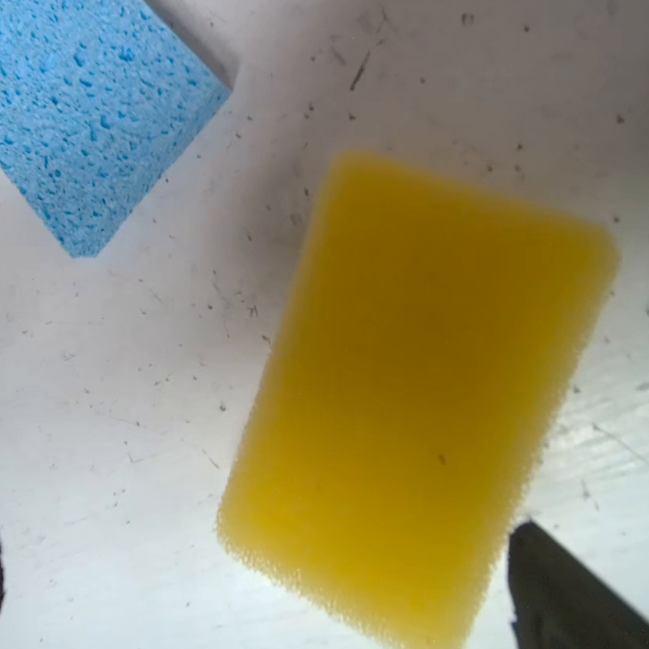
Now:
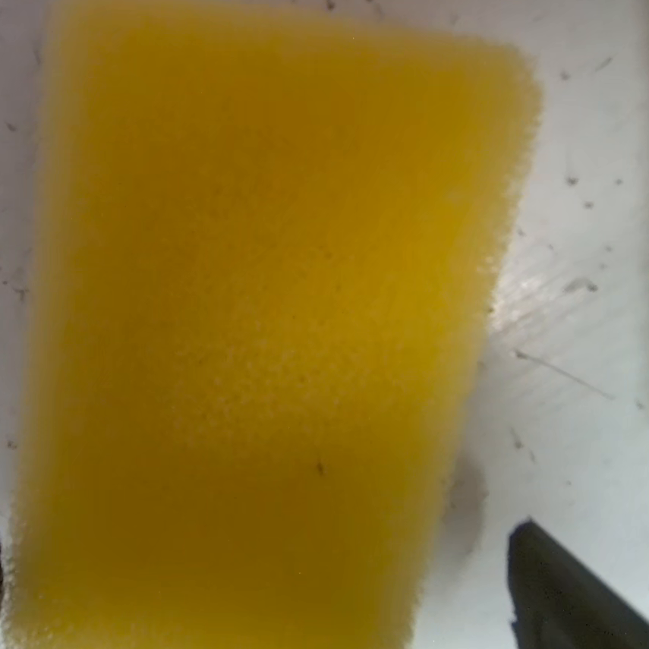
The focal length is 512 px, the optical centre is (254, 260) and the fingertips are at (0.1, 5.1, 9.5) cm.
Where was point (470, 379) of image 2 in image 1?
[548, 429]
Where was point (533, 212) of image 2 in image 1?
[616, 328]
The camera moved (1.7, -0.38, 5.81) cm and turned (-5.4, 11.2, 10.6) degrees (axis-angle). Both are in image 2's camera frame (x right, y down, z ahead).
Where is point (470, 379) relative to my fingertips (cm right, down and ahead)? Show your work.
Match in image 1: (548, 429)
Lens distortion: small, but non-square pixels can throw off triangulation
Estimated depth: about 10.2 cm
Right of the camera: about 4.3 cm
Down from the camera: about 2.2 cm
Offset = (right, down, depth) - fingertips = (4.3, 2.2, 10.2) - (0.1, 5.1, 9.5) = (4.2, -2.9, 0.7) cm
Between the fingers? no
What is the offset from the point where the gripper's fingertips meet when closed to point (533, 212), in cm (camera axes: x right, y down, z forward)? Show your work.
Match in image 1: (616, 328)
Lens distortion: small
Without the rotation = (616, 328) rotated by (5.4, -11.2, -10.6) degrees = (484, 223)
Parallax in x = 484 - 533 = -49 px
Pixels from centre = 484 - 254 = 230 px
Depth = (focal length * move right - pixels from centre * move ahead) / parallax = (512 * 1.7 - 230 * 5.81) / (-49) = (870.4 - 1336.3) / (-49) = -465.9 / (-49) = 9.5 cm
Right of the camera = (x - centre x) * depth / focal length = (533 - 254) * 9.5 / 512 = 5.2 cm
Down from the camera = (y - centre y) * depth / focal length = (212 - 260) * 9.5 / 512 = -0.9 cm
Offset = (right, down, depth) - fingertips = (5.2, -0.9, 9.5) - (0.1, 5.1, 9.5) = (5.1, -6.0, 0.0) cm
Between the fingers? no
